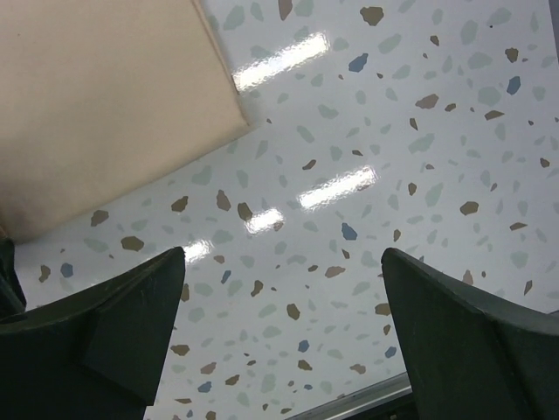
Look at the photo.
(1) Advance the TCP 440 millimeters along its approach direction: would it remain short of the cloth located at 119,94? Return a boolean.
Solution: False
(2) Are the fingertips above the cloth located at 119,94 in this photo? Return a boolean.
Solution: False
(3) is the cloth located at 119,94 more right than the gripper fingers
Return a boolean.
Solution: False
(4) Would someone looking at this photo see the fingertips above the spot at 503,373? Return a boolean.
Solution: True
